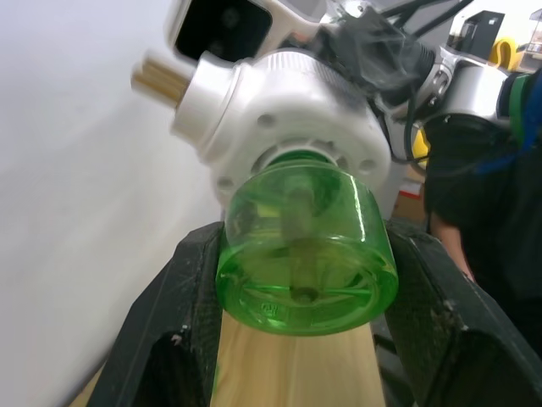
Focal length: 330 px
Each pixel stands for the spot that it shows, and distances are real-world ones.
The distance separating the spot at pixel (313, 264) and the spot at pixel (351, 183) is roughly 2.5 cm.
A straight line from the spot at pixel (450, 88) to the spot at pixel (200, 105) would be 20.8 cm long.
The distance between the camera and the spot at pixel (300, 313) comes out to 8.4 cm.
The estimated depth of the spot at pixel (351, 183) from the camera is 8.5 cm.
